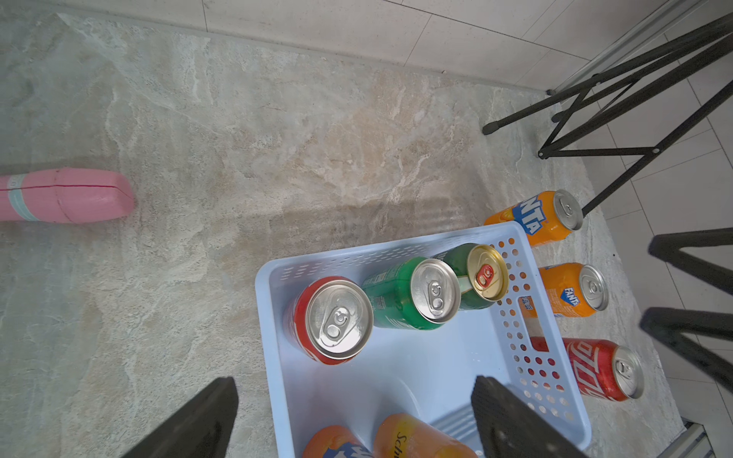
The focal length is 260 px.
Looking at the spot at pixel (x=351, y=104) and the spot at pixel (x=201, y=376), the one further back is the spot at pixel (x=351, y=104).
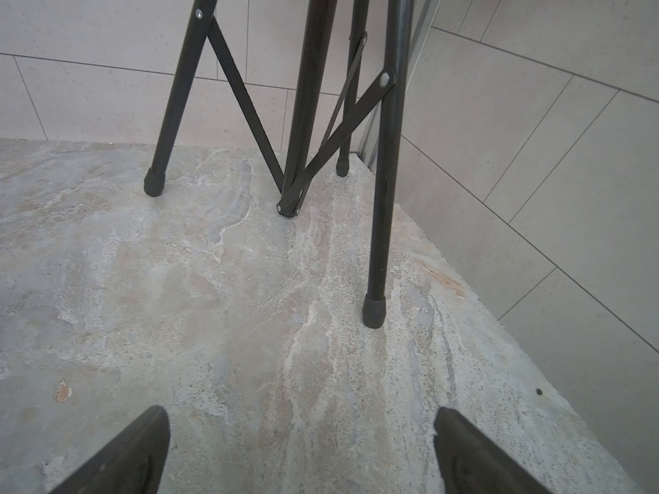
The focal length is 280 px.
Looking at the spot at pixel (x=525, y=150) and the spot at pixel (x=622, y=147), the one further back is the spot at pixel (x=525, y=150).
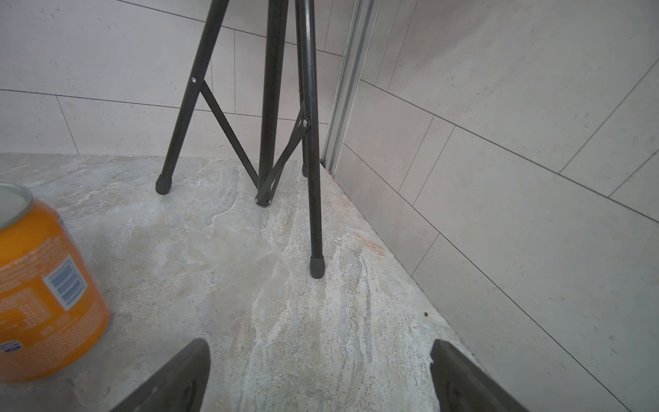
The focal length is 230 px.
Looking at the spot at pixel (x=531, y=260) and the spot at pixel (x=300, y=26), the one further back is the spot at pixel (x=531, y=260).
